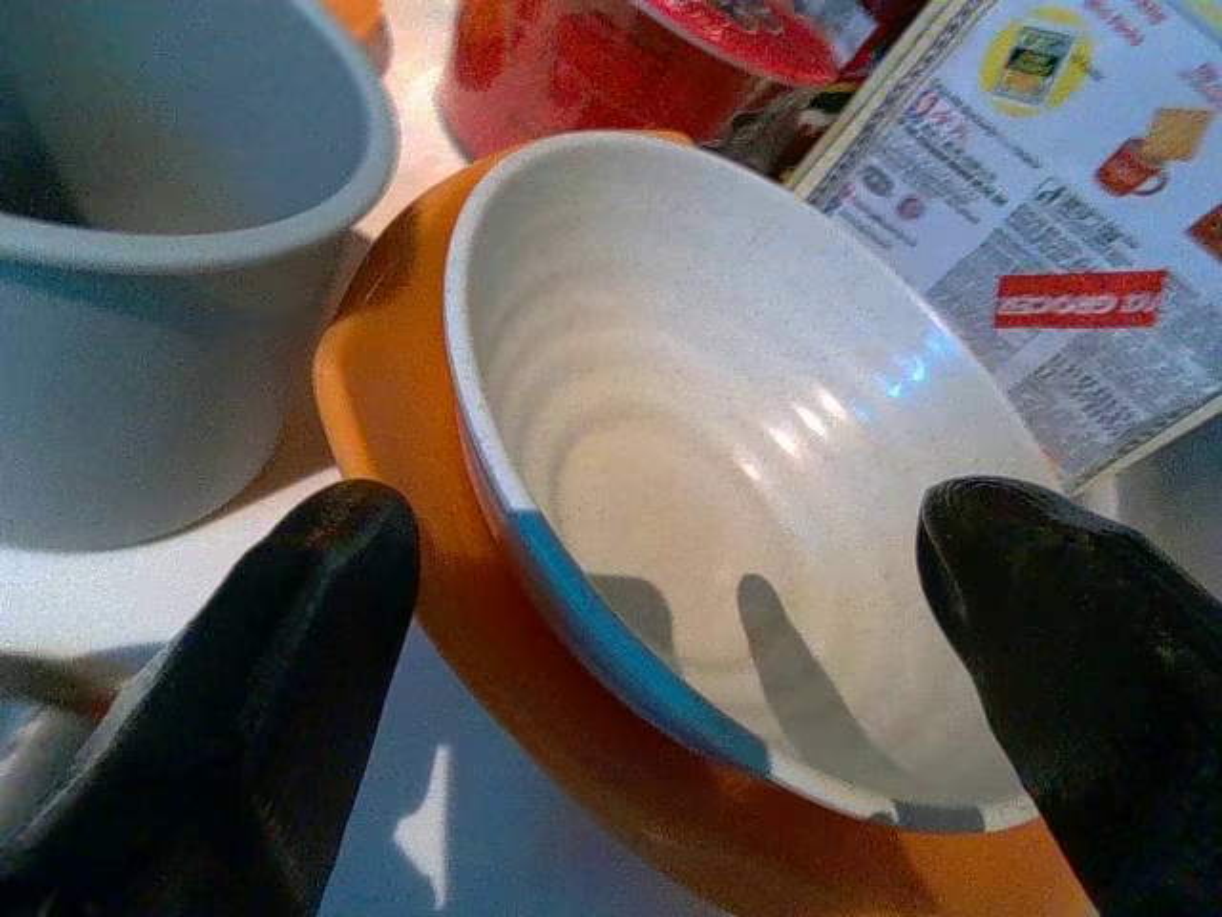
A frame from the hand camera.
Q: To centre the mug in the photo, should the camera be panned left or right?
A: right
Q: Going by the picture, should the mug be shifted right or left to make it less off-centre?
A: left
